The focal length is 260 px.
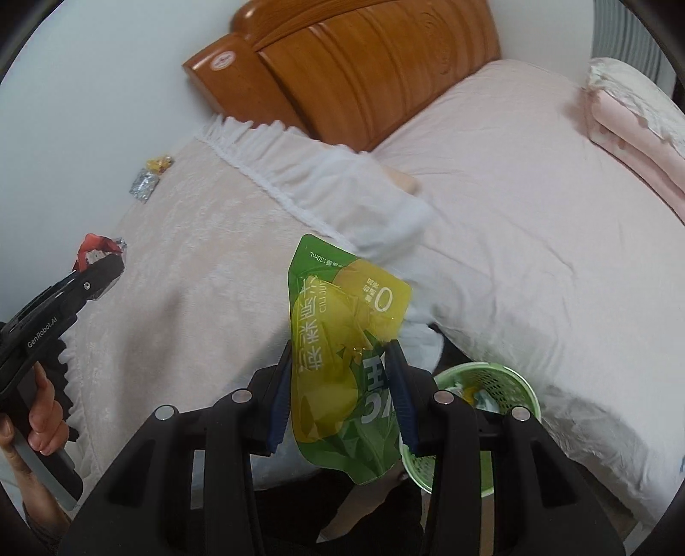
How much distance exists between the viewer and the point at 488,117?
0.661 metres

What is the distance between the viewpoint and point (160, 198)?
1.348 ft

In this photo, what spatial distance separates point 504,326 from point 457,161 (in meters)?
0.448

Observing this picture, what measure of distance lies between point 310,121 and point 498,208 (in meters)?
0.491

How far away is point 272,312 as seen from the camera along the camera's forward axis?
0.722ft

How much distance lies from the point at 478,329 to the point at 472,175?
15.49 inches

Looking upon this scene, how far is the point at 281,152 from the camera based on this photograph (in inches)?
12.17

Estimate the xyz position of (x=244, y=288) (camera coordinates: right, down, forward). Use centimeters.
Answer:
(-9.2, 0.6, 24.0)

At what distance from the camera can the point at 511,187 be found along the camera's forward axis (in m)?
0.540

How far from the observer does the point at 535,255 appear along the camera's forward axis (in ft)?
1.515

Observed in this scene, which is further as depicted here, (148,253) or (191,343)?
(148,253)

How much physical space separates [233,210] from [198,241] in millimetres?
60

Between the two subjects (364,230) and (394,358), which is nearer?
(394,358)

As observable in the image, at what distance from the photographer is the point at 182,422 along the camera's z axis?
0.209 ft

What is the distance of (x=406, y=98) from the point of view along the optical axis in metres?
0.672

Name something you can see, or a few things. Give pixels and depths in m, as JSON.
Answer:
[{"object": "green pouch", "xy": [342, 342], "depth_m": 0.111}, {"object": "green basket", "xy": [508, 384], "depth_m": 0.406}]

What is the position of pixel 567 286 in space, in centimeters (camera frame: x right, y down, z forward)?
(48.5, 1.0, 41.3)

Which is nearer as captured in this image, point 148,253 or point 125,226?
point 148,253
